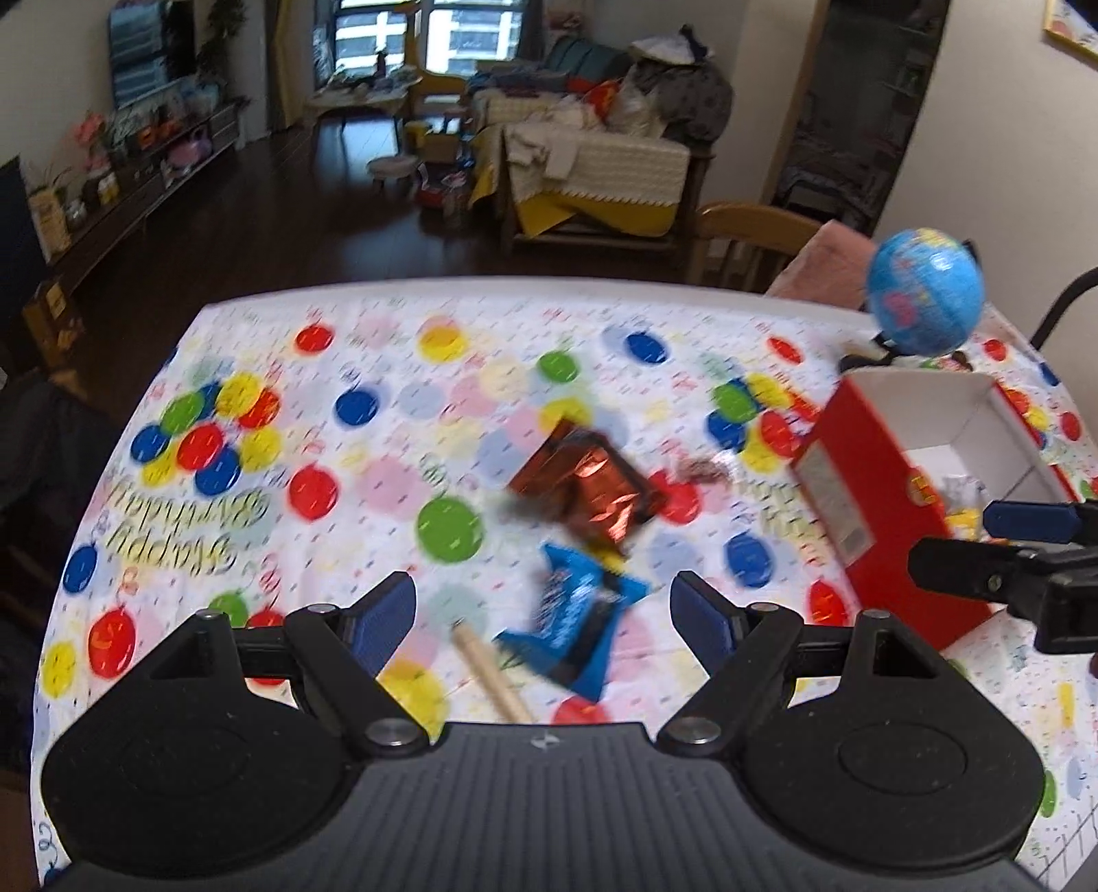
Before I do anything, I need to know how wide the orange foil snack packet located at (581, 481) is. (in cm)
5.9 cm
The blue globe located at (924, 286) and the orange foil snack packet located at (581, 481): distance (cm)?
38.8 cm
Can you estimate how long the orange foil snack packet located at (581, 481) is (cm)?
8.4 cm
